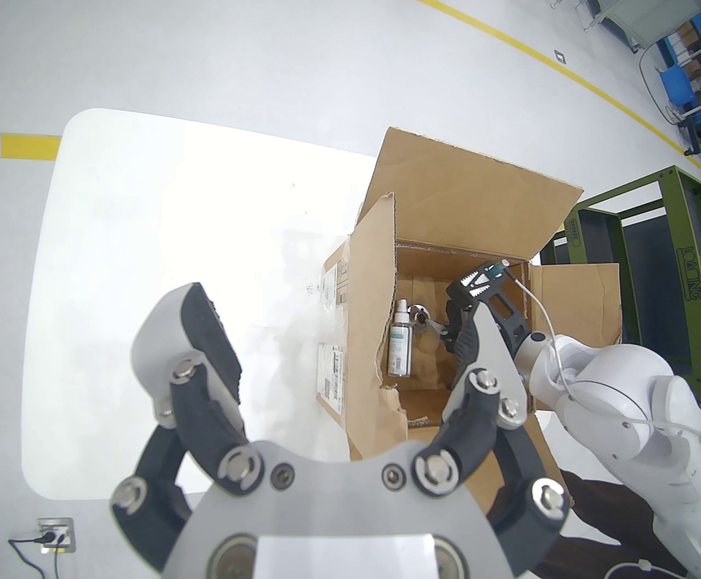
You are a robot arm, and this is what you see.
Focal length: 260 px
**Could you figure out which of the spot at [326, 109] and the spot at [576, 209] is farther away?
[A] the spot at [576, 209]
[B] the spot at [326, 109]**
B

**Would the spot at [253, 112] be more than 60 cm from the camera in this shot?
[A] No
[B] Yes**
B

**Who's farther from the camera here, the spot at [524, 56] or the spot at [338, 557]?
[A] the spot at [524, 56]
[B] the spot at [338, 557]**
A

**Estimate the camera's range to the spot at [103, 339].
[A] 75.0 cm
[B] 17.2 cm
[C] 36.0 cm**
C

